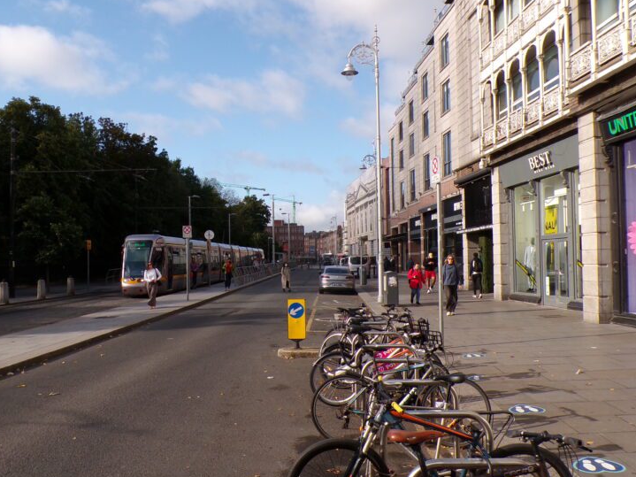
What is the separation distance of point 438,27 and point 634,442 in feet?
110

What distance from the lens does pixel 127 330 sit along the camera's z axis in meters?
16.1

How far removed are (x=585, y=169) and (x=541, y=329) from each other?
4.48m

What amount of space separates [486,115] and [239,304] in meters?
12.4

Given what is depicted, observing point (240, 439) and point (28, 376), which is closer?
point (240, 439)

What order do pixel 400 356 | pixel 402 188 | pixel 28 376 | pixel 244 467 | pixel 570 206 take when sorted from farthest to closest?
pixel 402 188 → pixel 570 206 → pixel 28 376 → pixel 400 356 → pixel 244 467

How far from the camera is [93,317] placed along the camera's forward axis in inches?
768

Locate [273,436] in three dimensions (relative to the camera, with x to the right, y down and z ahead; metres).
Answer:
(-0.47, 2.09, 6.45)

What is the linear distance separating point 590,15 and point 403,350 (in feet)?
42.7

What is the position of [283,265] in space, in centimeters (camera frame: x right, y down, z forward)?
(-191, 152, 3388)

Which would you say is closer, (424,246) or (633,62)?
(633,62)

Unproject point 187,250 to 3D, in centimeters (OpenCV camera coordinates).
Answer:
(-594, 57, 2796)

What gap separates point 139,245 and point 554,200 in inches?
801

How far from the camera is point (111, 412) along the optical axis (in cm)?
740

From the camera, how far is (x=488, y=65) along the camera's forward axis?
78.5 ft

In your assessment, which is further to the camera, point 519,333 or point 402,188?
point 402,188

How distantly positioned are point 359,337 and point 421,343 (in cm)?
96

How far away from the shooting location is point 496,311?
740 inches

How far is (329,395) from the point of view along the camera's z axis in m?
6.56

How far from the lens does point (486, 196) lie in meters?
26.0

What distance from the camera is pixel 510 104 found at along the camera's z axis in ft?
72.0

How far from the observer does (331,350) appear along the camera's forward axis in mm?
8013

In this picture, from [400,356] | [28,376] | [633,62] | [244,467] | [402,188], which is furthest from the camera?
[402,188]
